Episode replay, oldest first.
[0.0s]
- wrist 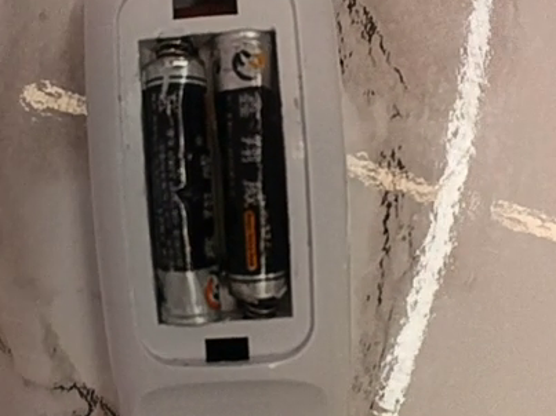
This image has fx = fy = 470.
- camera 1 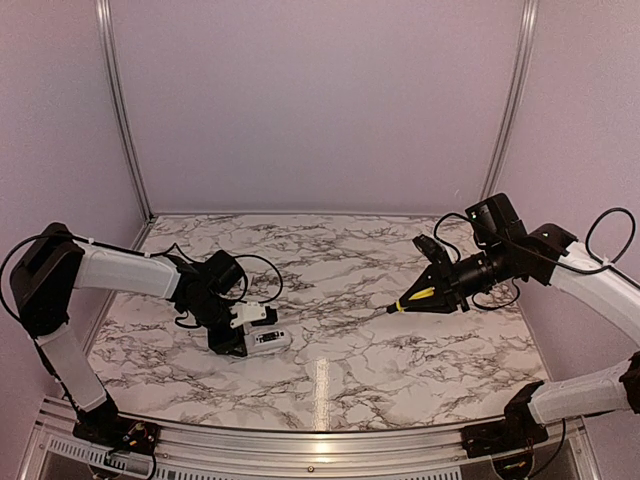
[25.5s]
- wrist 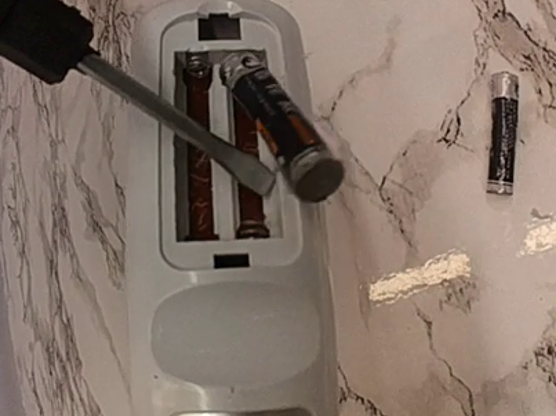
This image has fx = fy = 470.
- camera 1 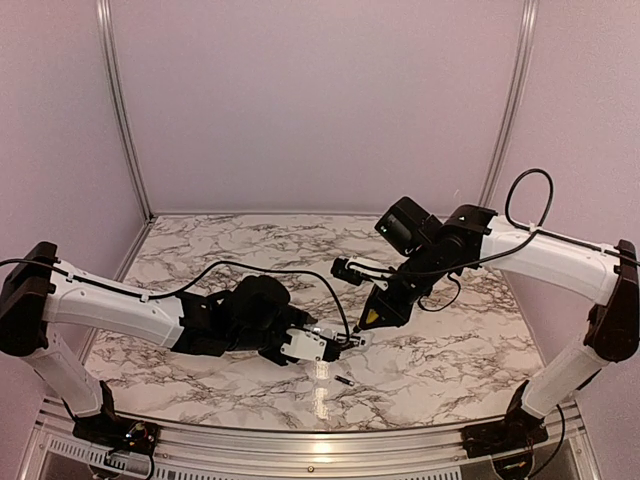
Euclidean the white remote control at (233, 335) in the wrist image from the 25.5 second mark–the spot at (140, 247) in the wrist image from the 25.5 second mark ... 2.6 cm
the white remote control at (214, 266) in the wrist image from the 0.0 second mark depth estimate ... 7.1 cm
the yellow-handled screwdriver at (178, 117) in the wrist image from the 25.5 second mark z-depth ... 8.6 cm
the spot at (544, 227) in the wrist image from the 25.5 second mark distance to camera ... 14.3 cm
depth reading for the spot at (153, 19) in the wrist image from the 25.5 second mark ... 10.4 cm
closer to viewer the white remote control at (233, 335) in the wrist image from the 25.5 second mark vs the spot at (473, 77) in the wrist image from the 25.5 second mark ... the white remote control at (233, 335) in the wrist image from the 25.5 second mark
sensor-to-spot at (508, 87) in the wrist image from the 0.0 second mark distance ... 9.4 cm
